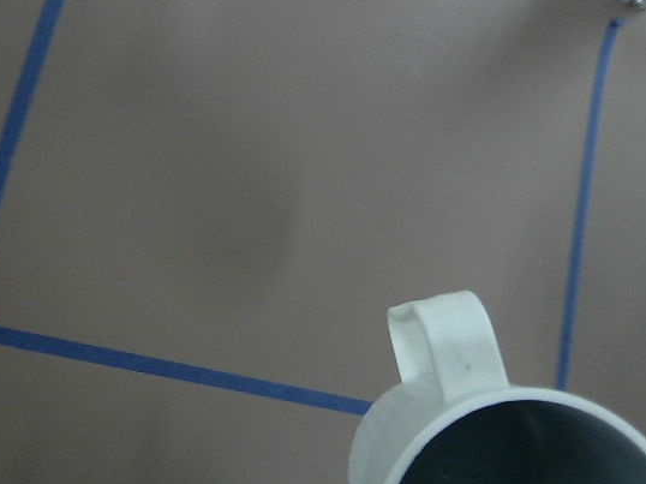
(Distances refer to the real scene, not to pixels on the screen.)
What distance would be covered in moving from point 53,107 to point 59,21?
0.178 feet

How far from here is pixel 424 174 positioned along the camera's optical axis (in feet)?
1.316

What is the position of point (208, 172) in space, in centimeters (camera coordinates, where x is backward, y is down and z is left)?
(-35.7, -4.5, 7.3)

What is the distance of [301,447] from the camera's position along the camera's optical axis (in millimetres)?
362

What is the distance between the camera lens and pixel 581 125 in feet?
1.456

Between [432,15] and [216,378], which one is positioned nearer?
[216,378]

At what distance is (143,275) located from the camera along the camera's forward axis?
0.342m

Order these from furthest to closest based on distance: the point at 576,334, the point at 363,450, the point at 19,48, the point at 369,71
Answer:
the point at 576,334
the point at 369,71
the point at 19,48
the point at 363,450

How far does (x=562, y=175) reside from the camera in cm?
43.5

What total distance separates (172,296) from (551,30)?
35.6cm

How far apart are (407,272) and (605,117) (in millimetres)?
219

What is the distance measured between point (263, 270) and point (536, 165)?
22.7 centimetres

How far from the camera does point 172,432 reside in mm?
340

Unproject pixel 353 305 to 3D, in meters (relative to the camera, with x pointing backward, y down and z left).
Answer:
(-0.379, 0.043, -0.021)

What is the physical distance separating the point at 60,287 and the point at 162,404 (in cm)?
9.2

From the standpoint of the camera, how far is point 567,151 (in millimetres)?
438

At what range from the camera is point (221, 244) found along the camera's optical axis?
14.05 inches

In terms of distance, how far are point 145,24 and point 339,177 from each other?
158 millimetres

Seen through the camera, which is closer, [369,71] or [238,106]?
[238,106]

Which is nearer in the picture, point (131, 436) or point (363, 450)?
point (363, 450)

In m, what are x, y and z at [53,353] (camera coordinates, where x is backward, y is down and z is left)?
(-0.325, 0.065, 0.156)

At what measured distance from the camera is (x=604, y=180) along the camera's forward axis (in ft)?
1.465

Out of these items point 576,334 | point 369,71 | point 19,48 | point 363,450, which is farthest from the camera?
point 576,334
